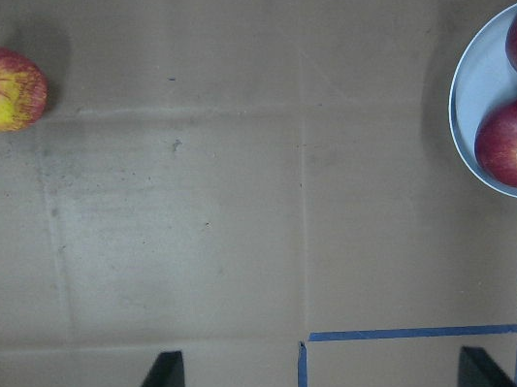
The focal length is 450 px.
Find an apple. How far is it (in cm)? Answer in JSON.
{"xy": [10, 86], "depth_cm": 36.1}
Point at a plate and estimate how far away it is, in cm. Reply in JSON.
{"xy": [487, 81], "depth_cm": 41.9}
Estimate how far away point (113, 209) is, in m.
0.442
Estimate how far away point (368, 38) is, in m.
0.413
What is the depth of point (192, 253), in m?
0.454
